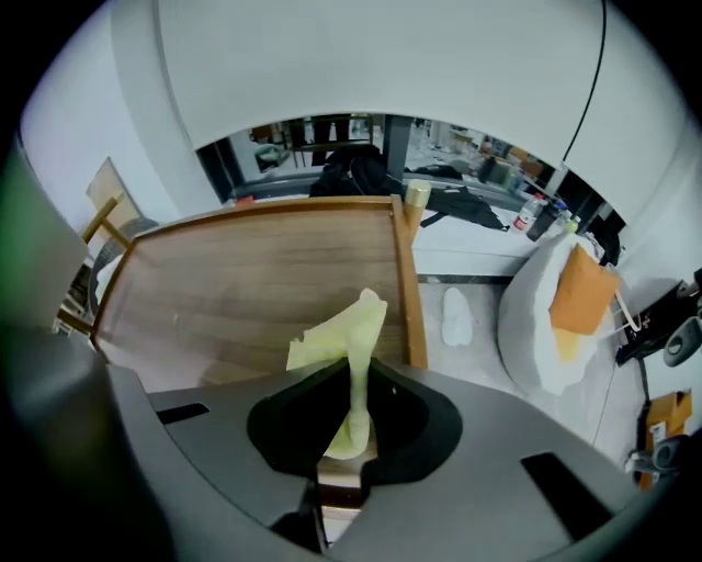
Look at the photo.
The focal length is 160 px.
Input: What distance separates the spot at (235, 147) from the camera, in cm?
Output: 70.0 cm.
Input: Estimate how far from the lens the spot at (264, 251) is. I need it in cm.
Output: 17.3 cm.
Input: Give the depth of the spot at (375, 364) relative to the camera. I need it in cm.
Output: 9.6 cm.
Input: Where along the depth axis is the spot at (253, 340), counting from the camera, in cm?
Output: 12.6 cm.
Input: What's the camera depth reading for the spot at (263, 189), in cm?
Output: 74.8 cm.
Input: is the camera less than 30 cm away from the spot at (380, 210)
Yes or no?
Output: Yes.
